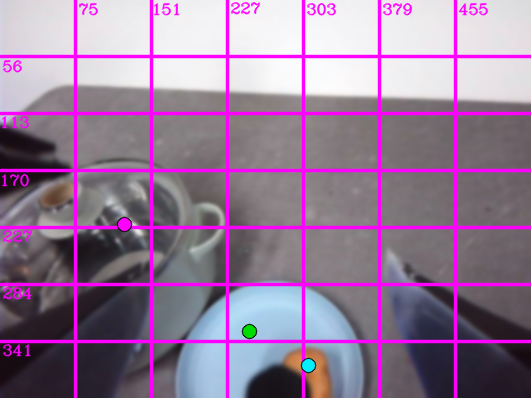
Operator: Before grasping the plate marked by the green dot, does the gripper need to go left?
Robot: Yes
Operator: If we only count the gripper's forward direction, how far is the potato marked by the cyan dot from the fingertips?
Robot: ~0.167 meters
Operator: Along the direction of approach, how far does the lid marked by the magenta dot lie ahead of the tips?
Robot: ~0.359 meters
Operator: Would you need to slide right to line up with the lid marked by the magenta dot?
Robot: No
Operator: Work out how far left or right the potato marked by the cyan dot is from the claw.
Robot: Right 0.036 meters
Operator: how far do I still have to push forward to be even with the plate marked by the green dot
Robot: ~0.248 meters
